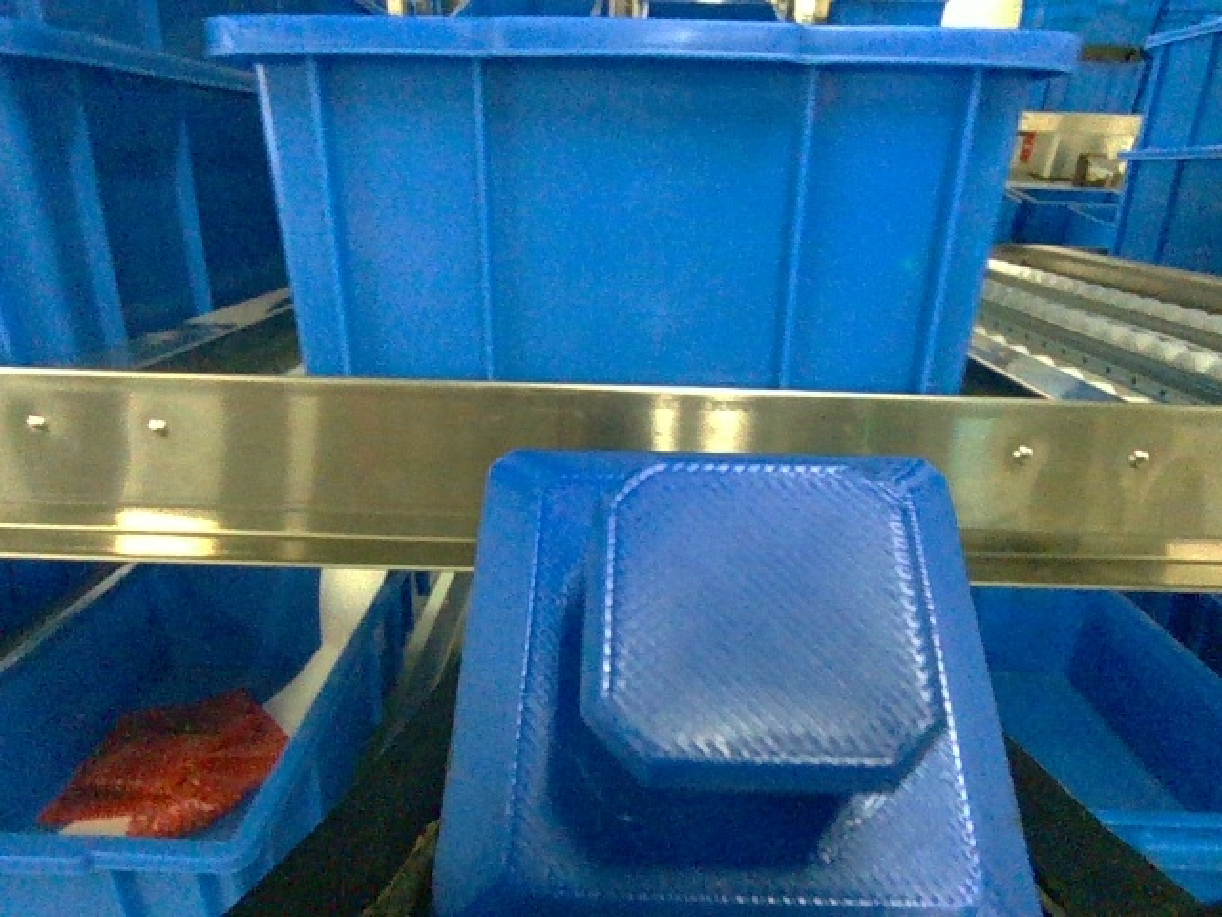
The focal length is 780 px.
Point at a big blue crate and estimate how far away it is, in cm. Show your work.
Pixel: (548, 199)
Edges: (276, 191), (996, 211)
Span in the image = √((996 - 276)² + (211 - 191)²) = 720 px
Actual span ≈ 30.6 cm
Distance from the camera = focal length · actual span / span in the image = 780 · 30.6 / 720 = 33.1 cm
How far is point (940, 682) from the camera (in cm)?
6.2
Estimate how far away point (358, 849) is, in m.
0.06
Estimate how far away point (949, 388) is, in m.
0.36
